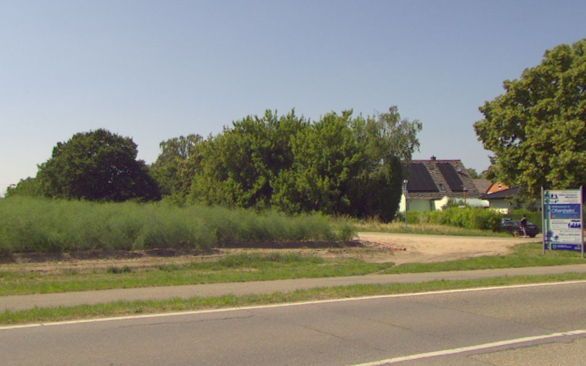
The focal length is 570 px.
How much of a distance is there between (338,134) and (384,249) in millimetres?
35856

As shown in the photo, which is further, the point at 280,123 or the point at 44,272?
the point at 280,123

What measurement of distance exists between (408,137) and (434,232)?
84.7 feet

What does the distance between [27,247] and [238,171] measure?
49.0 metres

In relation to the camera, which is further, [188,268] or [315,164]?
[315,164]

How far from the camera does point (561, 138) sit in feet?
92.2

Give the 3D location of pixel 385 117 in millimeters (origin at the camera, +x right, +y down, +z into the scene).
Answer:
(9377, -6506, 62933)

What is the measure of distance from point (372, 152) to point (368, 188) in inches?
166

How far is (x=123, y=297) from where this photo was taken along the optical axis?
1054 centimetres

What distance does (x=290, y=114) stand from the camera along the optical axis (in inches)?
2776

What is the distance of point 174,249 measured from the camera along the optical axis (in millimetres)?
19792

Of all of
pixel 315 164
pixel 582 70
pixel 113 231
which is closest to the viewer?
pixel 113 231

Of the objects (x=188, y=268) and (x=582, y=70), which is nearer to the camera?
(x=188, y=268)

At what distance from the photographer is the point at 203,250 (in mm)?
20183

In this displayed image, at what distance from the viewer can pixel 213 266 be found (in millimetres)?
17981

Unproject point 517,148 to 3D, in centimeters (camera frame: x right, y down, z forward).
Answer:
(1062, -159, 3010)

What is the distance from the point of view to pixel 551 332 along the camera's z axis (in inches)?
294

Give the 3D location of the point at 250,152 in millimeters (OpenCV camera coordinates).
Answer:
(-4830, -3317, 64026)

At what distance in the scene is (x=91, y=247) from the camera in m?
19.7

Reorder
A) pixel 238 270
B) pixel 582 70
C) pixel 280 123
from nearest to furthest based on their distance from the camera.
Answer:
pixel 238 270 < pixel 582 70 < pixel 280 123

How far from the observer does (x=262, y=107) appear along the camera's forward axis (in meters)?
67.2

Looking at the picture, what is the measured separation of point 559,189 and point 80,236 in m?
19.4

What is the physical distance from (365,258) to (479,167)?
46.3 ft
